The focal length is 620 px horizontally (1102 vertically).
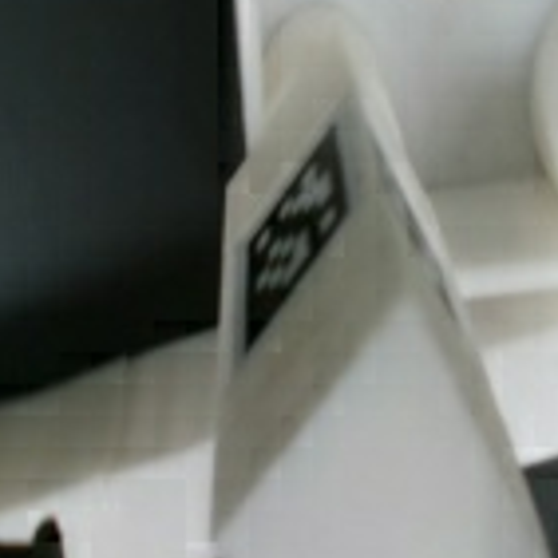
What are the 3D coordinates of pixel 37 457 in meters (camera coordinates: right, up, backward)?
(-0.061, -0.025, -0.160)

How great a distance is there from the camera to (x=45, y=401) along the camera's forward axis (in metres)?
0.172

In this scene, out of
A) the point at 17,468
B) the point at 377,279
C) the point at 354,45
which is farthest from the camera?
the point at 17,468

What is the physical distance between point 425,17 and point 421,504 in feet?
0.296

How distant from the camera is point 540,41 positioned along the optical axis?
0.150 metres

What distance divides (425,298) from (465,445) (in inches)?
0.44

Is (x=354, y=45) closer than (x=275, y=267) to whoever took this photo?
No

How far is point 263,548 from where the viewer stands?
0.248ft

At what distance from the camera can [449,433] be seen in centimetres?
7.2

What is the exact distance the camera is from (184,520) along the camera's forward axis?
0.500 feet

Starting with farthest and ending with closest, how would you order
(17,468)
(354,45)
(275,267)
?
1. (17,468)
2. (354,45)
3. (275,267)

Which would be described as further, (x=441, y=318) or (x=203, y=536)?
(x=203, y=536)

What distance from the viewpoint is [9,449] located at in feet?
0.540

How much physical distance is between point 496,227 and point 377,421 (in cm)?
8.9

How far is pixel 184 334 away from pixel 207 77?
4.2cm

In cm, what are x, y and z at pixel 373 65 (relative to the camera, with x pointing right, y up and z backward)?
(2.2, 2.8, -14.6)

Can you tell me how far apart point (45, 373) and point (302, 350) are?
11.7 cm

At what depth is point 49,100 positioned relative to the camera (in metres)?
0.153

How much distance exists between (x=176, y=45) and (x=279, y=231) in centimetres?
6.1

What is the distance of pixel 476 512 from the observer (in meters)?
0.075

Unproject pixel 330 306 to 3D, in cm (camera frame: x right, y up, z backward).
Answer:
(0.7, -0.2, -7.9)

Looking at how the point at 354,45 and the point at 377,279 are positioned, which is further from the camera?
the point at 354,45

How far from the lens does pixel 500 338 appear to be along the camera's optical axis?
14.2 centimetres
